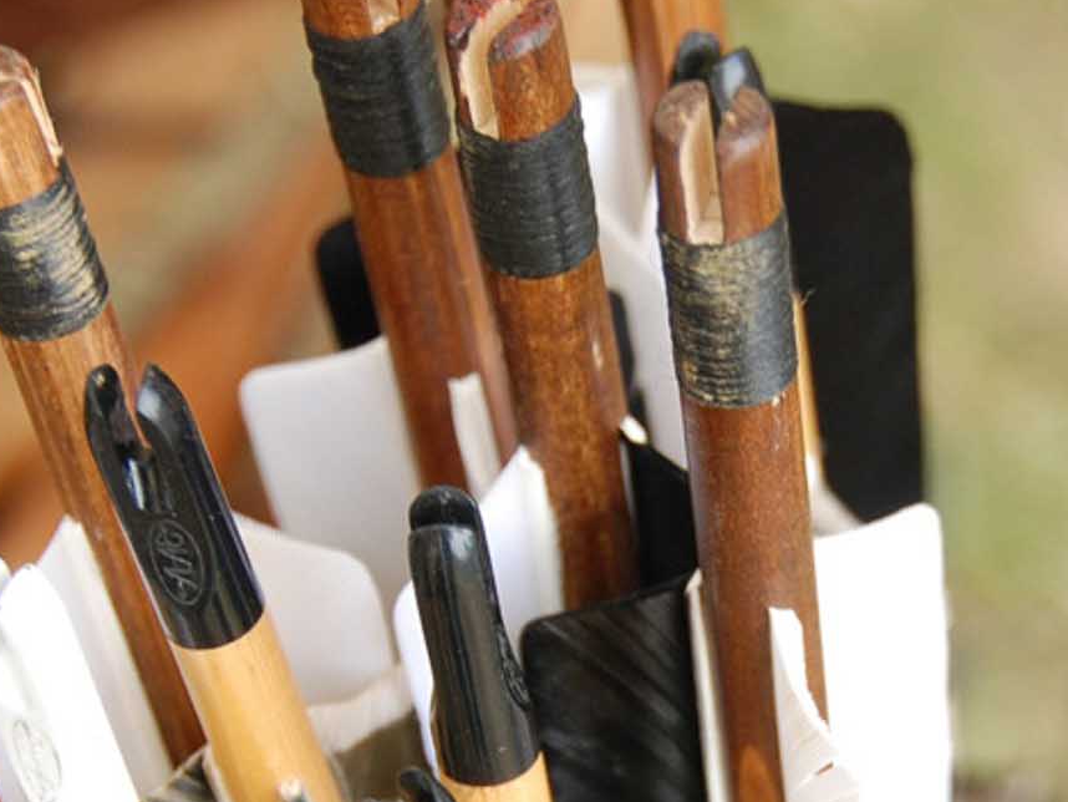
> How far does the light wooden shaft at column 51, row 374 lie from the point of view of this shot in millimeters?
~231 millimetres.
> Edge to edge, how wide is the black thread wrapping at column 731, row 318 in millimeters?
~9 millimetres.
> camera to the black thread wrapping at column 731, row 318 distance pls
Report lengths in millimeters.
~224 millimetres.
